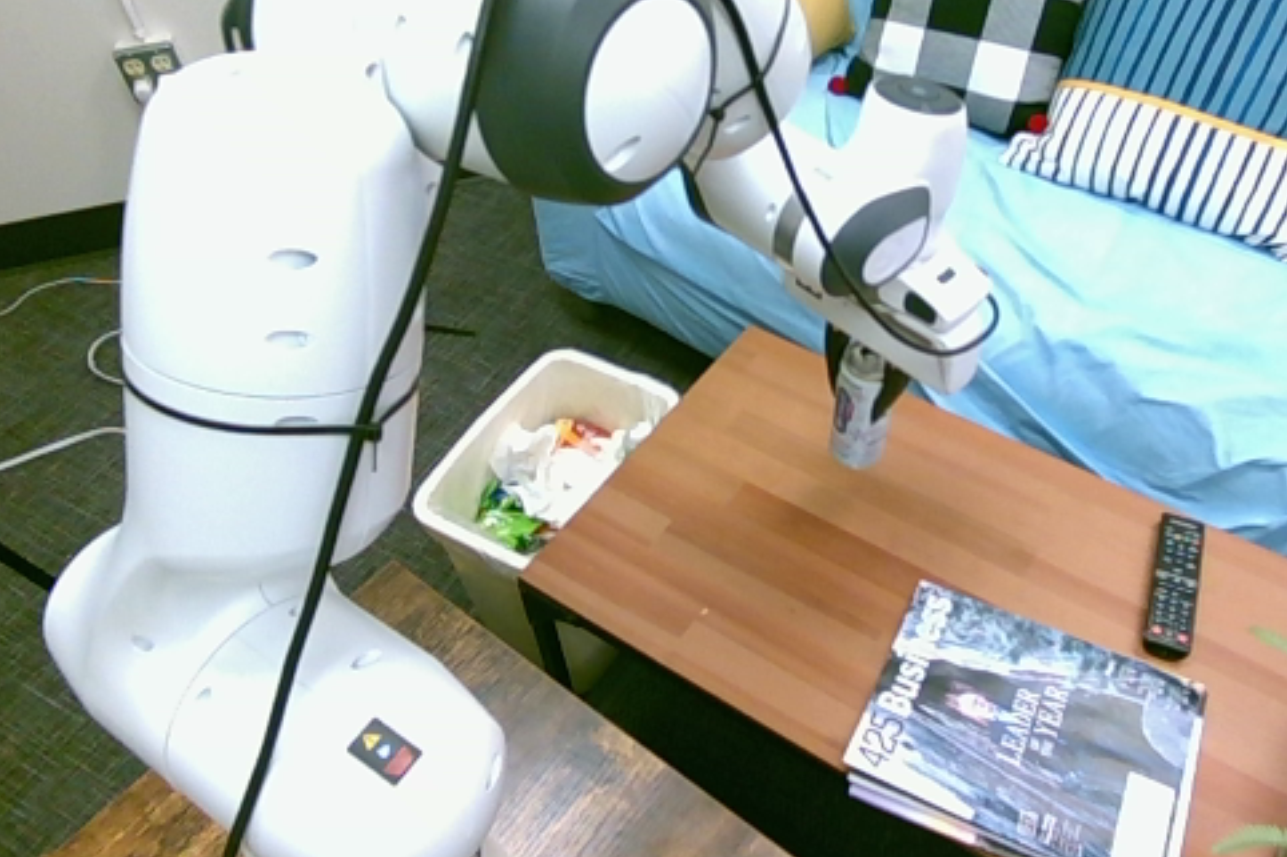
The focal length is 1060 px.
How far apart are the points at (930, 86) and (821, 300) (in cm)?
24.2
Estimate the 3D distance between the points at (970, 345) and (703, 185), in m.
0.264
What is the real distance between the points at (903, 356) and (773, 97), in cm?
41.1
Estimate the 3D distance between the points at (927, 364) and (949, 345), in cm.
4.4
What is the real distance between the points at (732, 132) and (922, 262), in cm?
33.4
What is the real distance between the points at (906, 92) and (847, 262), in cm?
13.4
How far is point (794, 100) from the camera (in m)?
0.570
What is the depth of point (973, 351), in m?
0.887
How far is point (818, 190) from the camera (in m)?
0.748
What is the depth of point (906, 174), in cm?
76.4
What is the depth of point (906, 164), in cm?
76.1
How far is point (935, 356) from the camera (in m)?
0.892
